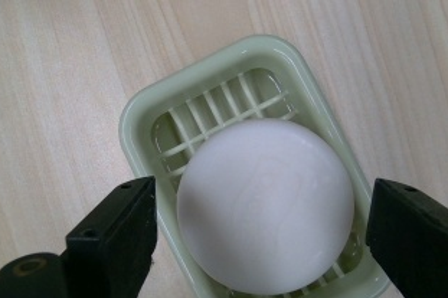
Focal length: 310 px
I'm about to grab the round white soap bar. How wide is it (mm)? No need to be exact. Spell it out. sixty-two millimetres
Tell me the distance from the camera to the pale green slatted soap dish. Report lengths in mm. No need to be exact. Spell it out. one hundred forty-five millimetres
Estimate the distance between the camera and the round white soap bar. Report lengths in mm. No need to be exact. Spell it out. one hundred eight millimetres
